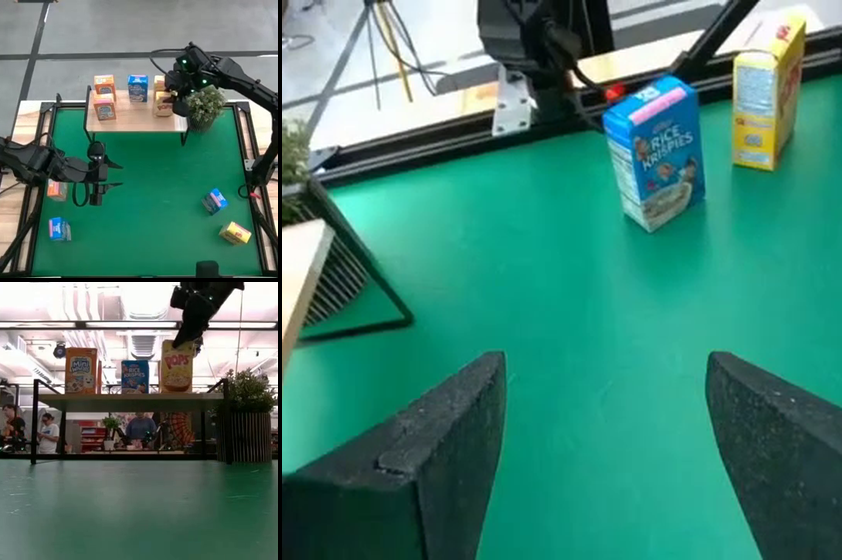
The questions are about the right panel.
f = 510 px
Measured from the camera, the loose yellow box at (x=763, y=106) is 46 centimetres away.
From the lens, pixel (x=658, y=145) is about 43 centimetres away.
Pixel (x=291, y=462) has a depth from the camera of 43 centimetres.
In terms of distance to the camera, between the loose blue box at (x=656, y=152) and pixel (x=310, y=116) the larger belongs to pixel (x=310, y=116).
